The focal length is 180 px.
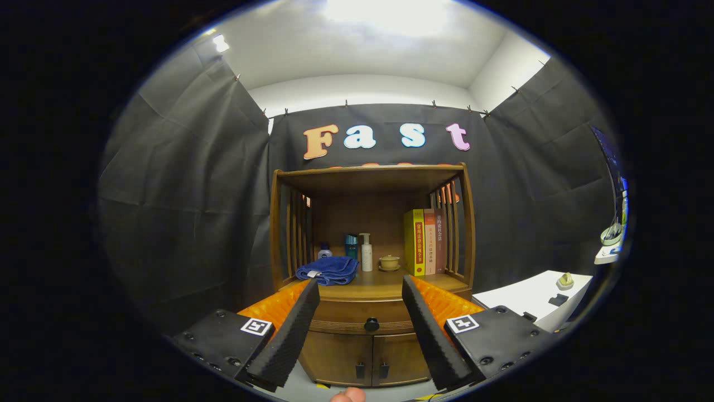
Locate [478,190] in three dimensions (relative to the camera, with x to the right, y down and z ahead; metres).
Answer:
(0.882, -0.152, 1.165)

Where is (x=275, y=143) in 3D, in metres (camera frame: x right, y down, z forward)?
(-0.691, -0.595, 1.269)

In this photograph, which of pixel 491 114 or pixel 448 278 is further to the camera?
pixel 491 114

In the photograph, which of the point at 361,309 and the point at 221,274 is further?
the point at 221,274

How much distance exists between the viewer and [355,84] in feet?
5.14

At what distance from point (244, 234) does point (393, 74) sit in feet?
8.00

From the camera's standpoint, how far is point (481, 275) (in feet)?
3.43

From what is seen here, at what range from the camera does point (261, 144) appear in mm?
1176

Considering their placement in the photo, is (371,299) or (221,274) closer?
(371,299)

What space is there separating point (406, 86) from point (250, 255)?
2.33 meters

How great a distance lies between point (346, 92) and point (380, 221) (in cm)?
161.6

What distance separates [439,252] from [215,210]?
3.326ft

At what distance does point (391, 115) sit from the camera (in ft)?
4.38

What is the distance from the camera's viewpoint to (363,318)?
40.9cm

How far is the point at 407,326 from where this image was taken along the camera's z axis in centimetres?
38.7

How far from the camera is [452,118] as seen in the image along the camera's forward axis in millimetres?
1317

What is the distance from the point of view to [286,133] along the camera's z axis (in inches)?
51.64

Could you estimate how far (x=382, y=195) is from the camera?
813 mm

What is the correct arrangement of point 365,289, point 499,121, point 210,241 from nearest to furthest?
point 365,289 < point 210,241 < point 499,121

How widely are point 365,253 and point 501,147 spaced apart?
5.215 feet

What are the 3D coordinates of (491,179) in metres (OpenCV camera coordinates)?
(1.041, -0.264, 1.175)

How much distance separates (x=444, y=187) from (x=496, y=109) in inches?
61.97

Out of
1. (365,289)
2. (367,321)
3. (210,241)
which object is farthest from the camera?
(210,241)
